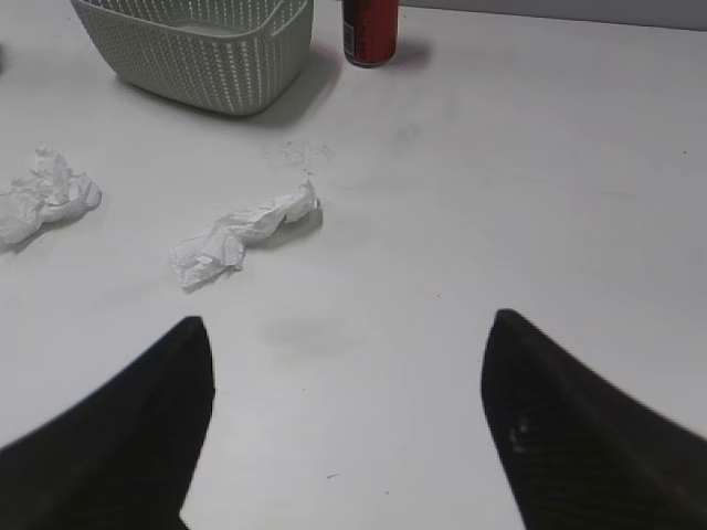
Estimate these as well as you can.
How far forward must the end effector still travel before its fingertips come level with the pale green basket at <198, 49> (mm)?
Approx. 376 millimetres.
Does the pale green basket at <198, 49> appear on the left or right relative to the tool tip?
Looks like left.
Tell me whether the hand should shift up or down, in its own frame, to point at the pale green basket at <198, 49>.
You'd move up.
